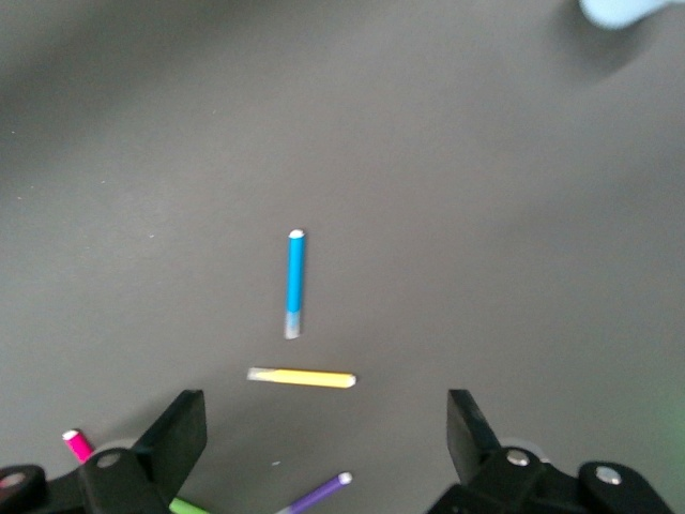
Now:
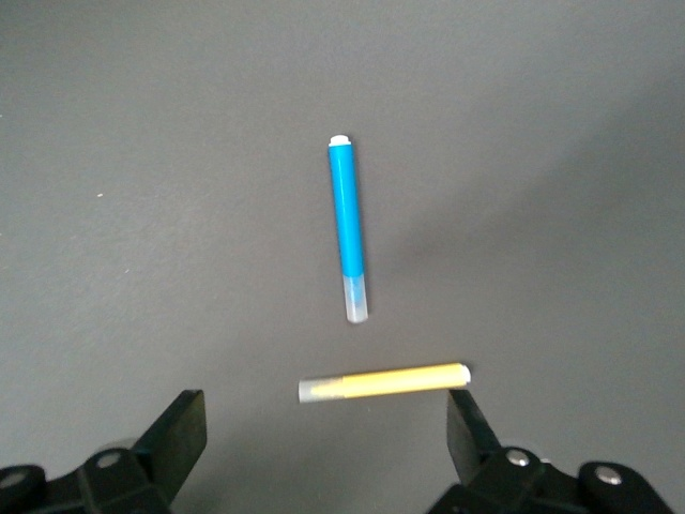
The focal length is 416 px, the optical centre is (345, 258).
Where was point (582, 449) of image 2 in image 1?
[420, 442]
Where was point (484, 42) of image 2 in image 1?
[390, 191]
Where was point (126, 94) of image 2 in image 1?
[177, 181]
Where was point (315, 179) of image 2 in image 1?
[279, 249]
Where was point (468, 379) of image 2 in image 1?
[353, 384]
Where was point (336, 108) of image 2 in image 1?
[298, 212]
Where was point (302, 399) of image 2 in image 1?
[248, 378]
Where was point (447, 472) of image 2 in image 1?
[333, 441]
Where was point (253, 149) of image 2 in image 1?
[245, 226]
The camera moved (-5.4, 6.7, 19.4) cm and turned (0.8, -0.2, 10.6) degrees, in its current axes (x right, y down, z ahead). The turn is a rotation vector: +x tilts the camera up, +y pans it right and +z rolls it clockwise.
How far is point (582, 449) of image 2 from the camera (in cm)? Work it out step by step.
Same point in image 1: (420, 442)
Lens distortion: small
With the camera's turn undone = (420, 442) rotated by (-0.8, 0.2, -10.6) degrees = (455, 432)
Disparity in x = 455 - 582 = -127 px
Pixels from centre = 455 - 345 = 110 px
Depth = (focal length × move right - pixels from centre × move ahead) / disparity = (416 × (-5.4) - 110 × 19.4) / (-127) = (-2246.4 - 2134) / (-127) = -4380.4 / (-127) = 34.5 cm
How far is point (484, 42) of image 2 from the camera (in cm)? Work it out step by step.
Same point in image 1: (390, 191)
Lens distortion: small
With the camera's turn undone = (390, 191) rotated by (-0.8, 0.2, -10.6) degrees = (379, 190)
Disparity in y = 190 - 42 = 148 px
Pixels from centre = 190 - 258 = -68 px
Depth = (focal length × move down - pixels from centre × move ahead) / disparity = (416 × 6.7 - (-68) × 19.4) / 148 = (2787.2 - (-1319.2)) / 148 = 4106.4 / 148 = 27.7 cm
